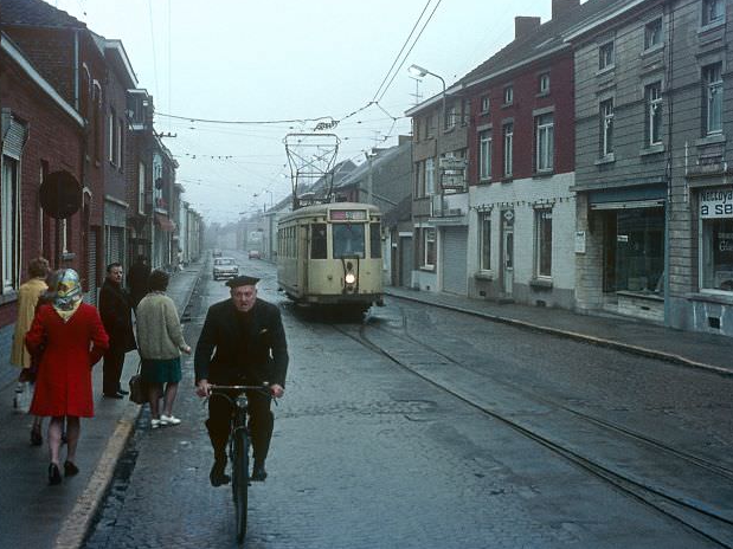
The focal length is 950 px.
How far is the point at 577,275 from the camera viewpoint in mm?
27542

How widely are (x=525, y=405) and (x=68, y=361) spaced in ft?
18.8

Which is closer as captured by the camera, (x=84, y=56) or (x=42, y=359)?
(x=42, y=359)

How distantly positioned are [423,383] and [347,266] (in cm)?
1075

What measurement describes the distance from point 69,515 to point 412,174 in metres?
40.5

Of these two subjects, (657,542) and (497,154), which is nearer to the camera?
(657,542)

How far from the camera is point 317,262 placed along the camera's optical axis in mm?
23659

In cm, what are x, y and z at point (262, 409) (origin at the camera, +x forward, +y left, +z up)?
(661, 72, -94)

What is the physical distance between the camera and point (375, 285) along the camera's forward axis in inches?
940

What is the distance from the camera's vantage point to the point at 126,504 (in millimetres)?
7018

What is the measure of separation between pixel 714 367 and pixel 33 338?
11077mm

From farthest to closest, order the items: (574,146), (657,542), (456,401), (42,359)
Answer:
1. (574,146)
2. (456,401)
3. (42,359)
4. (657,542)

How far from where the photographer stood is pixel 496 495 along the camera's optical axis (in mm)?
7138

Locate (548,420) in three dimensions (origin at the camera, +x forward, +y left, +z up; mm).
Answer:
(10205, -1965, -1575)

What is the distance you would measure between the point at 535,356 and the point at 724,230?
254 inches

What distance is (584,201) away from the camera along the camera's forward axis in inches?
1072

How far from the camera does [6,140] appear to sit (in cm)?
1274

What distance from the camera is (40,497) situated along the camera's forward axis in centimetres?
675

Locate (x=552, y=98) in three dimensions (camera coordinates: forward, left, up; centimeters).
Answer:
(2957, -583, 551)

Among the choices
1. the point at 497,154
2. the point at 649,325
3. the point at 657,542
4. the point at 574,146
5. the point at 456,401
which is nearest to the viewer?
the point at 657,542

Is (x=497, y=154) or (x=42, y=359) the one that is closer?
(x=42, y=359)

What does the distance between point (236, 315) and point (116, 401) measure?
5.22 meters

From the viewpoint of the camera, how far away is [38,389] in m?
7.39
